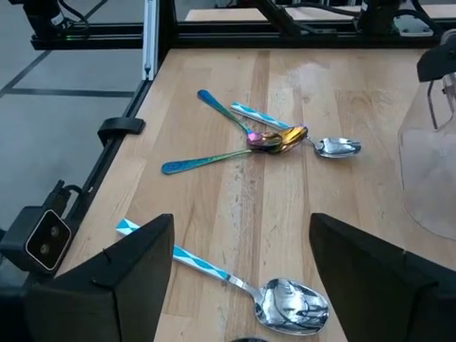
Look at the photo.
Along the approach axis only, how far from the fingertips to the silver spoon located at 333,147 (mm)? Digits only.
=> 238
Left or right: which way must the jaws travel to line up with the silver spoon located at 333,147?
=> right
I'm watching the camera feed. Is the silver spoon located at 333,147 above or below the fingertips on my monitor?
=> above
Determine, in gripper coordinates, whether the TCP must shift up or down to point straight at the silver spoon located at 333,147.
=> down
